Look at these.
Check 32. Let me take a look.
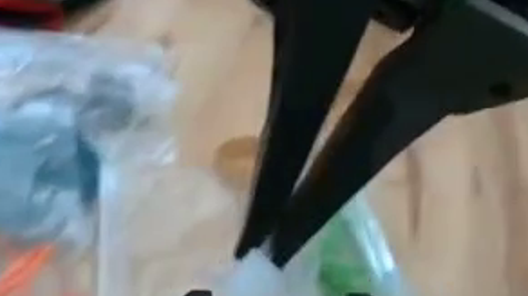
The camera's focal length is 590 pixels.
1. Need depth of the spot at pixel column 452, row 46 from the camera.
13.5 centimeters
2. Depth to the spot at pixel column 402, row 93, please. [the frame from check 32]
14.1 centimeters
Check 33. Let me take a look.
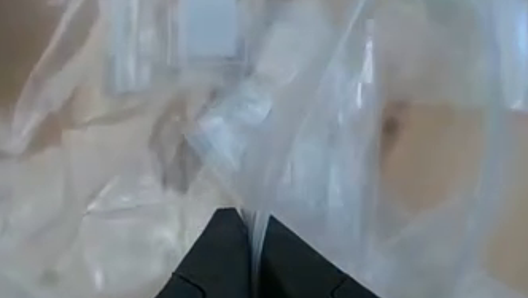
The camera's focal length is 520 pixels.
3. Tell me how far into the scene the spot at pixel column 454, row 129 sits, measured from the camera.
18.6 centimeters
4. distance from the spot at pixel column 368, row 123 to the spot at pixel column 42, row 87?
11.1 centimeters
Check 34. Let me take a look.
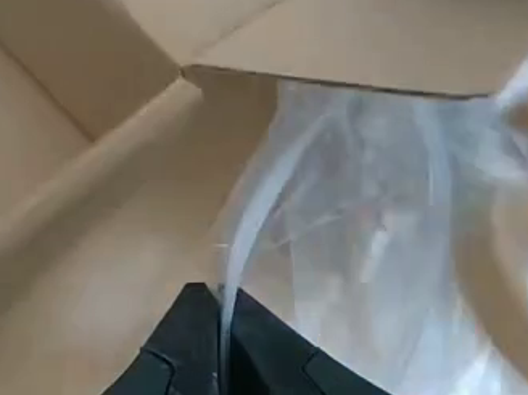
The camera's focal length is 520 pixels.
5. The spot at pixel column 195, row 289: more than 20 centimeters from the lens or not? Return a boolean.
False
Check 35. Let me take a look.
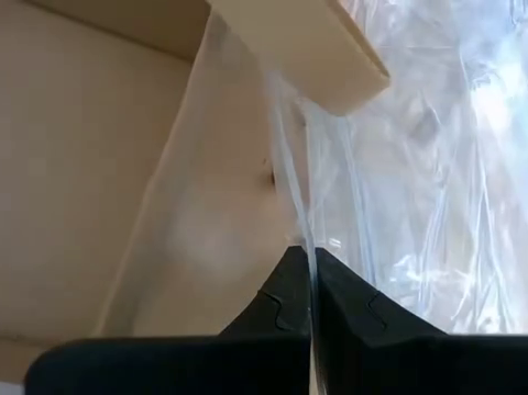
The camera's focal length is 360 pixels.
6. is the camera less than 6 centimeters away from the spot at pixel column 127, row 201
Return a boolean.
False
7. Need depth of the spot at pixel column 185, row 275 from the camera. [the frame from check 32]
30.0 centimeters
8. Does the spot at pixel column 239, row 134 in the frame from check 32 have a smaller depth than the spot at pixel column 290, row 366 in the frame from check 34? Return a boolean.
False
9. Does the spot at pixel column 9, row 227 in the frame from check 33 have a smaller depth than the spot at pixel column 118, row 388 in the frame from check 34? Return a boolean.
False
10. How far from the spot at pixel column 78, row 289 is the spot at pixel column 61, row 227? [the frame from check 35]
2.3 centimeters
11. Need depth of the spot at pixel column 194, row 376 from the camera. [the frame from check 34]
6.4 centimeters
